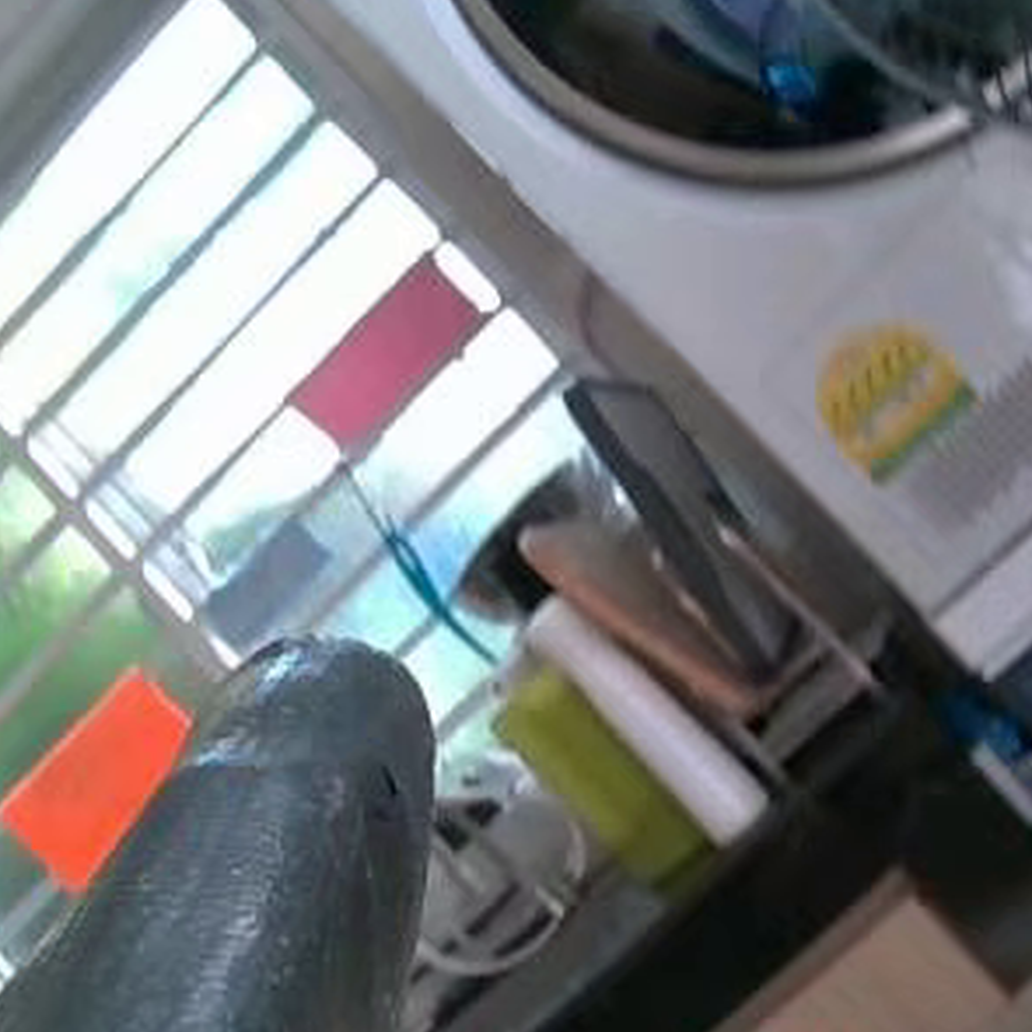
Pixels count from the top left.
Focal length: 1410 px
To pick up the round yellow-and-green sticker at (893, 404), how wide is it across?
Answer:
Side to side, the width of the round yellow-and-green sticker at (893, 404) is about 8.7 centimetres.
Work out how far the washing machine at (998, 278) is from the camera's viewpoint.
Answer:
The camera is separated from the washing machine at (998, 278) by 85.1 centimetres.
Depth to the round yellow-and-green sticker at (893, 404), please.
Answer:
The distance from the camera to the round yellow-and-green sticker at (893, 404) is 87.3 centimetres.
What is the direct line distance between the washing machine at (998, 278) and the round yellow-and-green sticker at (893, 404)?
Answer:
Measured point to point, the washing machine at (998, 278) and the round yellow-and-green sticker at (893, 404) are 9.7 centimetres apart.
